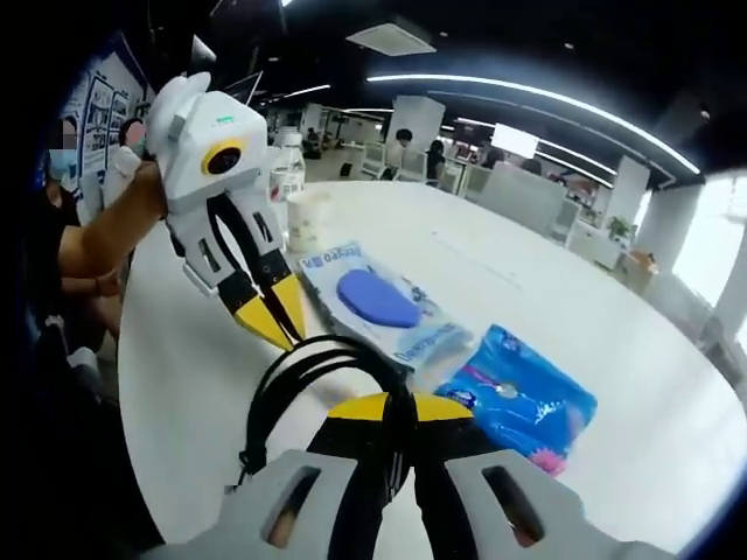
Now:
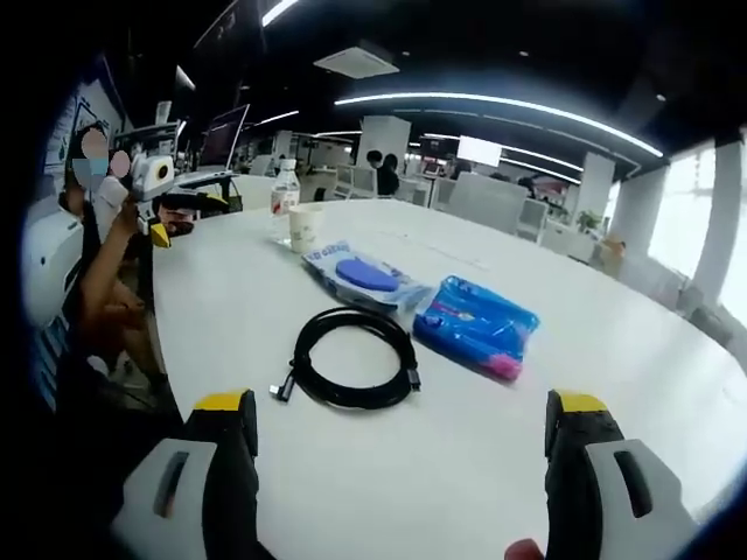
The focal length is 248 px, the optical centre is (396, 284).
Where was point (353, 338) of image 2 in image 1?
hidden
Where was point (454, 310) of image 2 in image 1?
[492, 380]
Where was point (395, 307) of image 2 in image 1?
[410, 370]
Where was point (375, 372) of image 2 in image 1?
hidden
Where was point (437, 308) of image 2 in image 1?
[469, 374]
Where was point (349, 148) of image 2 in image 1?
[380, 126]
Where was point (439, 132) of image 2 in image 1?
[473, 118]
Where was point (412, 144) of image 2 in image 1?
[445, 127]
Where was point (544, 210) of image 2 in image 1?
[577, 212]
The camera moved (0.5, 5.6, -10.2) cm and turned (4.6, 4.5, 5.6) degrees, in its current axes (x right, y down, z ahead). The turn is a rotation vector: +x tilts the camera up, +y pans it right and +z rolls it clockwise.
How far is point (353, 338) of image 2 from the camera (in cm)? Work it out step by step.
Same point in image 1: hidden, so can't triangulate
Estimated depth ≈ 26.5 cm
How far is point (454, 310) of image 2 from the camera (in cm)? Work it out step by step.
Same point in image 1: (492, 380)
Lens distortion: too large to triangulate
Estimated depth ≈ 28.2 cm
